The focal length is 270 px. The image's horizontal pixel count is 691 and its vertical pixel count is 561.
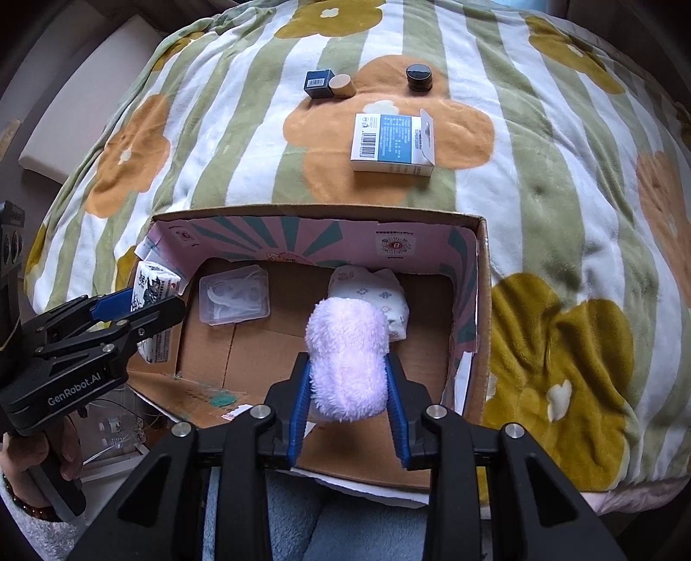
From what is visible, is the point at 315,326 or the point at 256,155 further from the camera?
the point at 256,155

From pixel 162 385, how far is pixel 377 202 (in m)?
0.28

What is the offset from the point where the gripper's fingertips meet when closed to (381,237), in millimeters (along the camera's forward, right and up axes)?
(60, 25, 78)

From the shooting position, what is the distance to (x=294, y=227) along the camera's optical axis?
199 millimetres

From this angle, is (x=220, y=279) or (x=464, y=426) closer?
(x=464, y=426)

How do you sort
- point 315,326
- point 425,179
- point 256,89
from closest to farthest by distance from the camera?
point 315,326 < point 425,179 < point 256,89

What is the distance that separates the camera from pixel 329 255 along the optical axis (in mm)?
228

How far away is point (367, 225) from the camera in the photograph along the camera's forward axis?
180 mm

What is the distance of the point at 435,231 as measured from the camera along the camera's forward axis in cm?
17.0

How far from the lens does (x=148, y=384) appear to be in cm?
19.1

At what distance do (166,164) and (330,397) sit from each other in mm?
509

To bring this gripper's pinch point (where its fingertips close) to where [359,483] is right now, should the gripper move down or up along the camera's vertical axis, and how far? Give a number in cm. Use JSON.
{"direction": "down", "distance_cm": 6.8}

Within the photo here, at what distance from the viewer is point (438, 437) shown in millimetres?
67

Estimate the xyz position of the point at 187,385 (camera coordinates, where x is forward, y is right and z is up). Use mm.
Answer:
(220, -158, -92)

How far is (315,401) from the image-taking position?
0.327 ft

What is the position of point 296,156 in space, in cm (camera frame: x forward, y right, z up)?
(28.3, -5.9, 16.5)

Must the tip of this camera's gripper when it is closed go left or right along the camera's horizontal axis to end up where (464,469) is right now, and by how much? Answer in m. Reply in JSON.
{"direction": "right", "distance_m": 0.029}

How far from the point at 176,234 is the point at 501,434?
31.8 cm

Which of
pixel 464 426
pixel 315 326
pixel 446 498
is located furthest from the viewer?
pixel 315 326

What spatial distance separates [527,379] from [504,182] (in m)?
0.19

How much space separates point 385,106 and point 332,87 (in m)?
0.09

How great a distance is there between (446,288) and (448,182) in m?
0.11

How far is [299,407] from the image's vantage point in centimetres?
8.3

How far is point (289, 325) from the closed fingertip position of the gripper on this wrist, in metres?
0.13

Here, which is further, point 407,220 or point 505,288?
point 505,288

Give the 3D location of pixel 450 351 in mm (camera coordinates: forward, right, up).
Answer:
(203, 87, -48)

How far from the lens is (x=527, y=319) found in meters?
0.20
